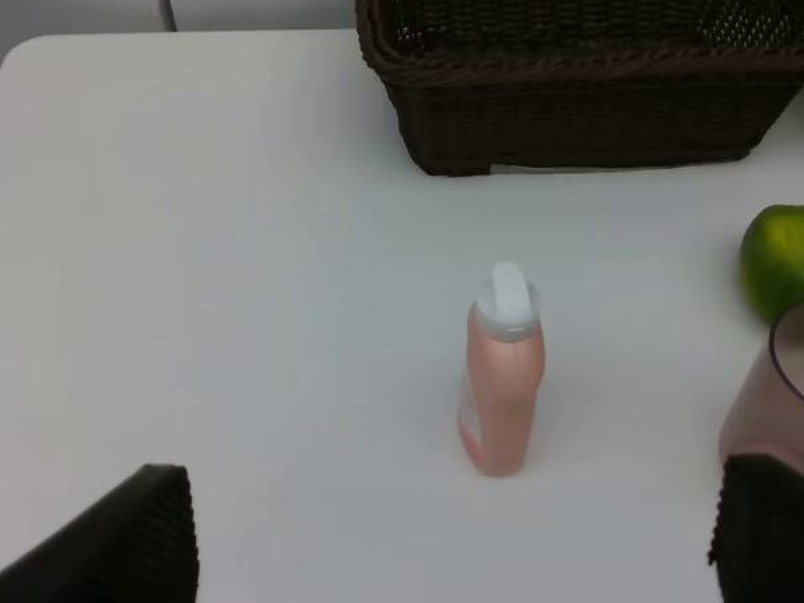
If a marble started at the mauve cup and rolled straight toward the left edge of the photo, would it cross the photo's centre line?
1) no 2) yes
Answer: 2
If image x increased to the left instead, would the x of the bottle located at (503, 373) minus the x of the green fruit located at (796, 249) be positive or negative?
1) negative 2) positive
Answer: 2
So that the arms' paths don't cross, which object should the right-hand arm in the image handle, the bottle located at (503, 373) or the mauve cup?
1) the mauve cup 2) the bottle
Answer: 1
If pixel rows were numbered from the bottom of the photo upward, which of the green fruit located at (796, 249) or the mauve cup would sit on a lower-numbered row?
1) the green fruit 2) the mauve cup
Answer: 2
If the goal is to get the green fruit located at (796, 249) nearer the photo's vertical midline, should I tap its right or left side?
1) right 2) left
Answer: 1
